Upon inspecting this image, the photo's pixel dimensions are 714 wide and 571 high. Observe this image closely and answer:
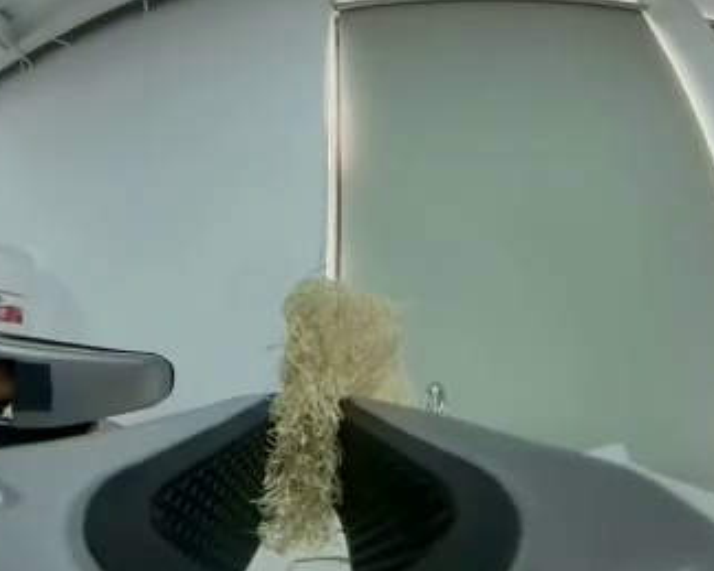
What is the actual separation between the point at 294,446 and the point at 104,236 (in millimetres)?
1284

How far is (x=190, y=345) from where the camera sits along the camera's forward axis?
88.5 cm

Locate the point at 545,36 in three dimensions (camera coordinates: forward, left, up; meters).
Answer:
(1.090, -0.834, 1.010)

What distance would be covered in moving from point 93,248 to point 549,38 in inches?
79.38

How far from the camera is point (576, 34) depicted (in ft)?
3.544

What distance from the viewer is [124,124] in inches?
42.81

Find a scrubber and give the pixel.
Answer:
[325,384]

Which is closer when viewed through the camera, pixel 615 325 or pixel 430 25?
pixel 615 325

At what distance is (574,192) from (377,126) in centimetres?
70.1

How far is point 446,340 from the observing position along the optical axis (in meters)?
0.945

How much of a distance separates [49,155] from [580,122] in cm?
230.6

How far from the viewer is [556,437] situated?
2.816 feet

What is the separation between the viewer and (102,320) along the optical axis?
3.044 feet

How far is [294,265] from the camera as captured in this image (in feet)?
2.981

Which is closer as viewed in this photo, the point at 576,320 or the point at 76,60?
the point at 576,320

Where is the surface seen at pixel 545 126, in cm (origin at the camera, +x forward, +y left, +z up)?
(102.8, -68.3, 53.7)

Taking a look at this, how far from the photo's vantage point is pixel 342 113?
1116 mm
